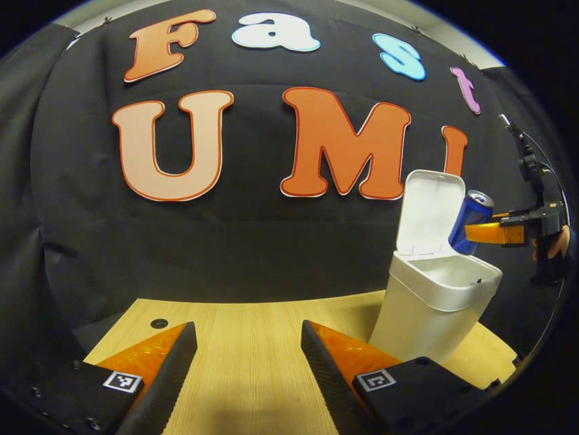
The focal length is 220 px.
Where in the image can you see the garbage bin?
(437, 302)

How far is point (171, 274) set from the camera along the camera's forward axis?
52.4 centimetres

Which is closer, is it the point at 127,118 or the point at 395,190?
the point at 127,118

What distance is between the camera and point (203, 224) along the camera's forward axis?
0.503 metres

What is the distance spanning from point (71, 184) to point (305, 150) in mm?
621

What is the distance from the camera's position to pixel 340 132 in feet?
1.649

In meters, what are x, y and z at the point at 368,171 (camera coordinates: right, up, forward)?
(0.213, 0.138, 0.542)

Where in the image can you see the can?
(471, 221)

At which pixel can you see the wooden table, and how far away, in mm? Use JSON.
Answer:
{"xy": [249, 350], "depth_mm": 417}

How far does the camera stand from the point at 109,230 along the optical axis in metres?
0.449

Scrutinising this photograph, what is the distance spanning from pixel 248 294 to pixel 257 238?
0.196m

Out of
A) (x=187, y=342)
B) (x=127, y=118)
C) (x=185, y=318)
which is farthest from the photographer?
(x=185, y=318)

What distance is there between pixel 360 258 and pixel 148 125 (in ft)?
2.305

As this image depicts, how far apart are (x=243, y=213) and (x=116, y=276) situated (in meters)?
0.454

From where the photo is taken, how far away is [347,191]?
0.546m

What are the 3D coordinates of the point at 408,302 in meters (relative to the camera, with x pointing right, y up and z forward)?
(0.219, -0.161, 0.319)

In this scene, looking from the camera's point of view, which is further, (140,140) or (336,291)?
(336,291)

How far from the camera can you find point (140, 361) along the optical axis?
6.6cm

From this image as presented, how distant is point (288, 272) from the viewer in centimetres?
58.4

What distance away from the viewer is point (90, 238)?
416 millimetres
